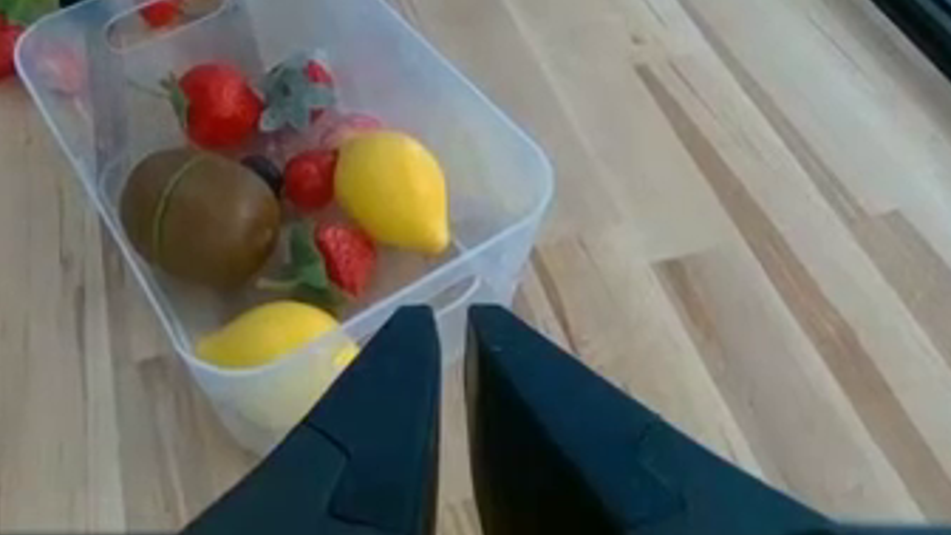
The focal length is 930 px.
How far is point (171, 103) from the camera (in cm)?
43.5
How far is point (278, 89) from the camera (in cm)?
41.2
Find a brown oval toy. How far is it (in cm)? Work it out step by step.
Position in the image: (199, 208)
Edge pixels: (179, 276), (219, 155)
Span in pixels = √((219 − 179)² + (276 − 155)²) = 127 px
Real span ≈ 4.9 cm
Depth = focal length × real span ÷ span in pixels = 930 × 4.9 ÷ 127 = 35.9 cm
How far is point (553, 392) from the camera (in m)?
0.081
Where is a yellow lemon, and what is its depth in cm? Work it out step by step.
Position in the image: (389, 171)
Edge pixels: (392, 131), (392, 244)
Span in pixels = 244 − 131 = 113 px
Real span ≈ 4.1 cm
Depth = focal length × real span ÷ span in pixels = 930 × 4.1 ÷ 113 = 33.7 cm
